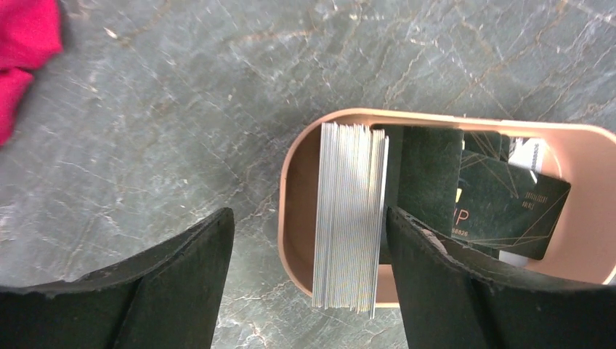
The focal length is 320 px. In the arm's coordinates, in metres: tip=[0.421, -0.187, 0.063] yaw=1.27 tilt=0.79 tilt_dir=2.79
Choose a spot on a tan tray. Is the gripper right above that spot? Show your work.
Tan tray: at (580, 154)
Spot straight below the gripper: (306, 198)
Offset right in the picture ≈ 0.162 m
Offset up in the picture ≈ 0.026 m
Picture right, in the arm's axes = (cos(yaw), sin(yaw)) = (cos(1.27), sin(1.27)) = (0.296, 0.955)
Picture up, in the arm's axes = (-sin(yaw), cos(yaw)) = (-0.955, 0.296)
Move = offset right × picture right + offset up × picture up = 0.162 × (0.296, 0.955) + 0.026 × (-0.955, 0.296) = (0.023, 0.162) m
New position = tip + move = (0.421, -0.187) + (0.023, 0.162) = (0.444, -0.025) m
Length of the move = √(0.023² + 0.162²) = 0.164 m
Lined up (within 0.02 m)? 0.164 ≥ 0.02, so no
